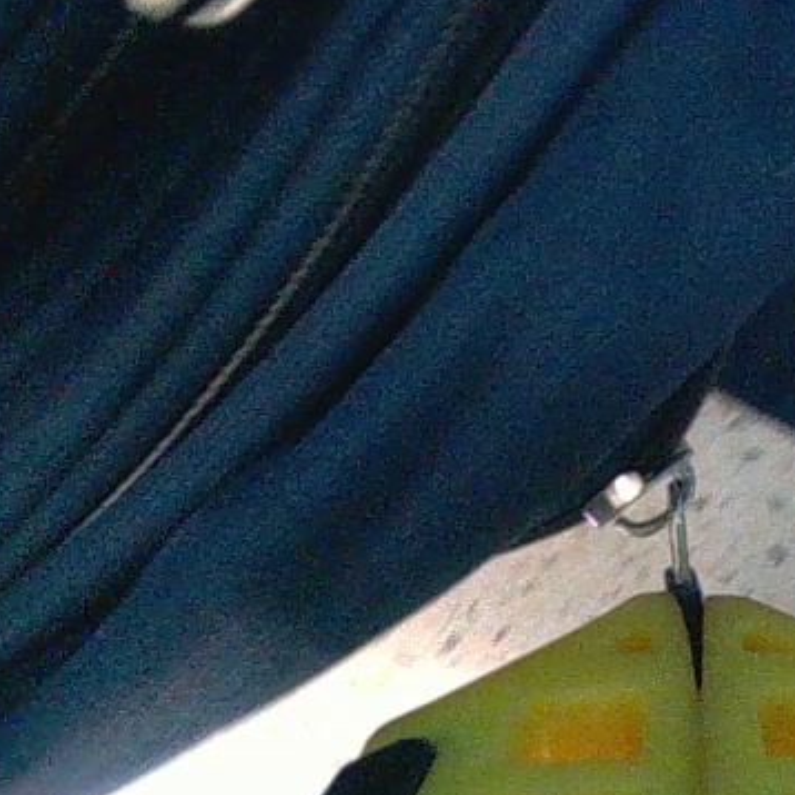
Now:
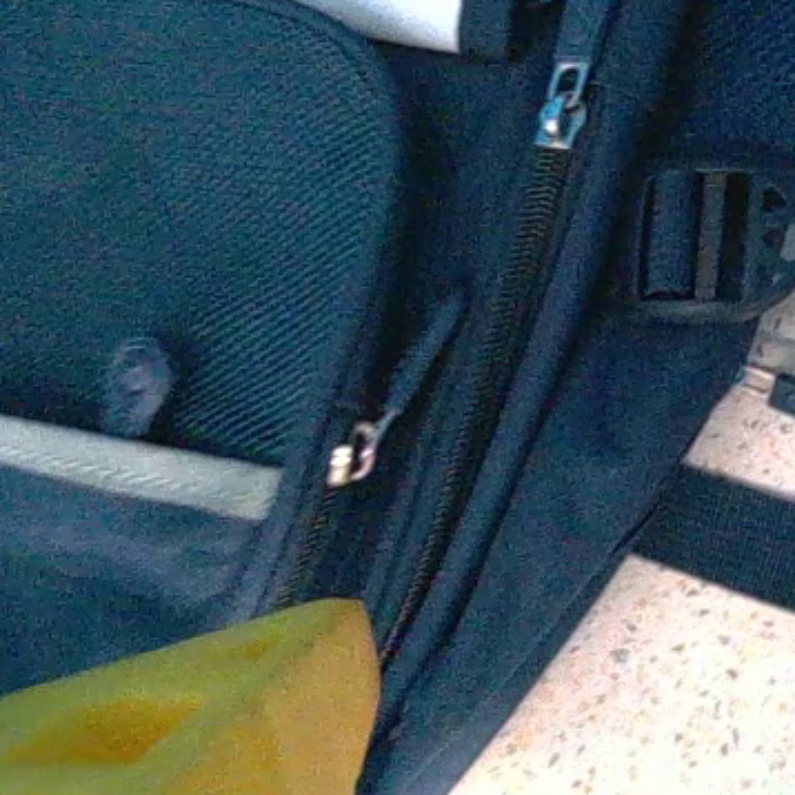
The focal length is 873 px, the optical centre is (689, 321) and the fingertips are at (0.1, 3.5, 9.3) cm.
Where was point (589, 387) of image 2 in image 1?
[740, 6]
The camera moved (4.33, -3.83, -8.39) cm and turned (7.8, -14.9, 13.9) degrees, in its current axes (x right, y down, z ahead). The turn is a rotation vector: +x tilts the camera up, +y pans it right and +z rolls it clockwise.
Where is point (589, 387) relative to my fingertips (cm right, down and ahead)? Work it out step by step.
In image 1: (740, 6)
Lens distortion: small
Without the rotation = (740, 6) rotated by (-7.8, 14.9, -13.9) degrees = (903, 94)
Disparity in x = 903 − 589 = 314 px
Pixels from centre = 903 − 689 = 214 px
Depth = (focal length × move right − pixels from centre × move ahead) / disparity = (873 × 4.33 − 214 × (-8.39)) / 314 = (3780.09 − (-1795.46)) / 314 = 5575.55 / 314 = 17.8 cm
Right of the camera = (x − centre x) × depth / focal length = (589 − 689) × 17.8 / 873 = -2.0 cm
Down from the camera = (y − centre y) × depth / focal length = (387 − 321) × 17.8 / 873 = 1.3 cm
From the fingertips = (right, down, depth) − fingertips = (-2.0, 1.3, 17.8) − (0.1, 3.5, 9.3) = (-2.1, -2.2, 8.5) cm
Would the fingertips close on that exact spot? no
